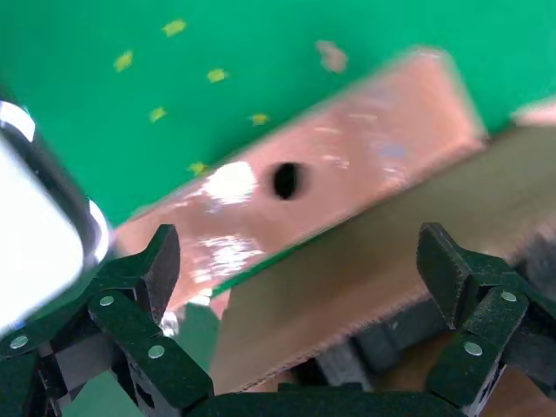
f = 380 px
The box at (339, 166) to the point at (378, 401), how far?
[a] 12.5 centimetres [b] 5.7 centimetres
a

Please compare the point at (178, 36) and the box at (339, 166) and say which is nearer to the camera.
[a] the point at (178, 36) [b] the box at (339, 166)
b

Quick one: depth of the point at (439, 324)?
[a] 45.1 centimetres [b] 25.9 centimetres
a

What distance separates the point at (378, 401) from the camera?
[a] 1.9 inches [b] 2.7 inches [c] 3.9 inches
b

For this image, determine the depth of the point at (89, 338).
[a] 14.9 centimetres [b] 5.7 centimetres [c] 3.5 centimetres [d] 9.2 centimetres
d

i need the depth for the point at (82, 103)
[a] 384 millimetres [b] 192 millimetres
a

